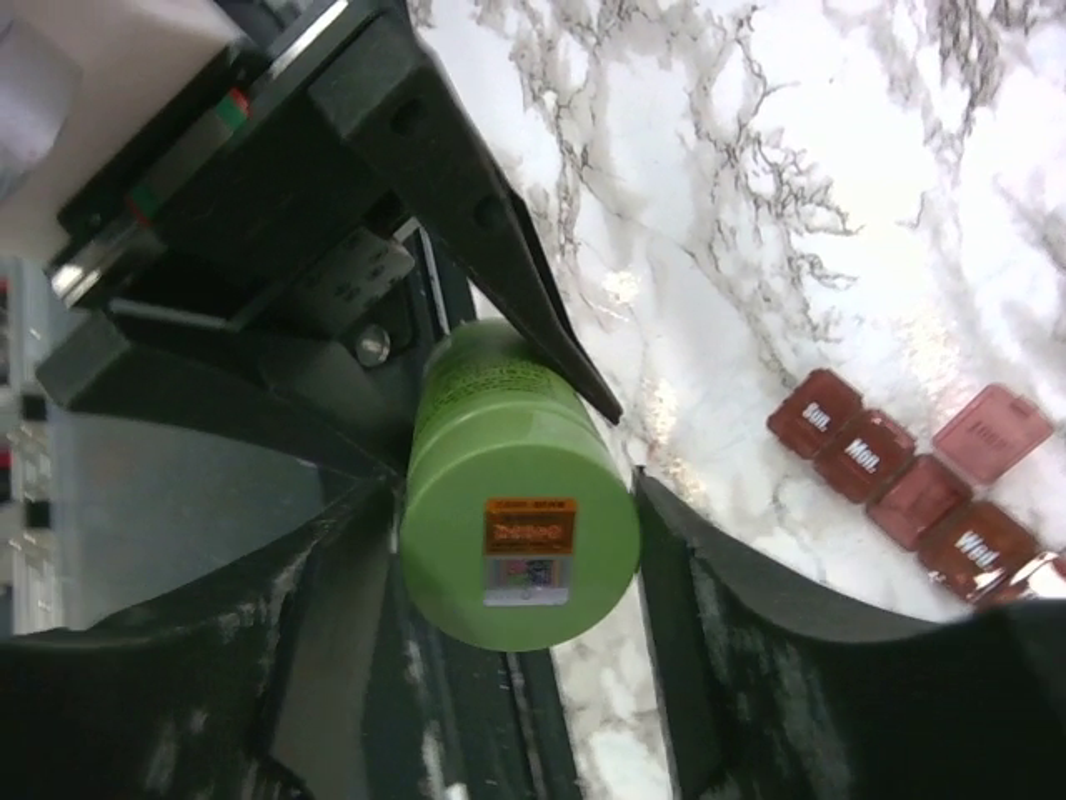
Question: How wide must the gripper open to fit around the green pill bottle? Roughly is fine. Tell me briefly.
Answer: 47 millimetres wide.

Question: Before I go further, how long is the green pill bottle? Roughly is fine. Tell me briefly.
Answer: It measures roughly 69 millimetres.

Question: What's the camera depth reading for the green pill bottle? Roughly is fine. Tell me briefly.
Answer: About 129 millimetres.

